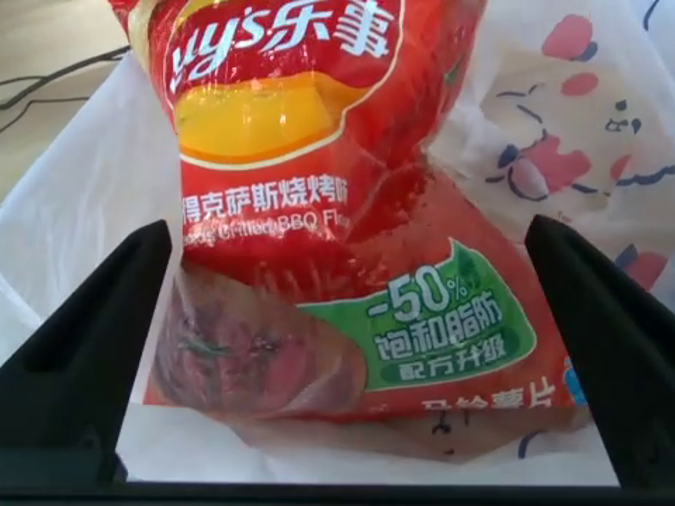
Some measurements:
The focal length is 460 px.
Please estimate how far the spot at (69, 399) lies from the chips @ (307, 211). Approximately 2.3 inches
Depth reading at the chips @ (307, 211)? Approximately 4.1 inches
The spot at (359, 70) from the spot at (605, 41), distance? Approximately 6.0 inches
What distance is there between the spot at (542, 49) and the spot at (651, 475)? Approximately 8.2 inches
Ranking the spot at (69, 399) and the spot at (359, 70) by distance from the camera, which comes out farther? The spot at (359, 70)
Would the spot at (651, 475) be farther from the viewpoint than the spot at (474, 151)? No
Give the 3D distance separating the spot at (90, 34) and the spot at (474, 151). Approximately 19.7 inches
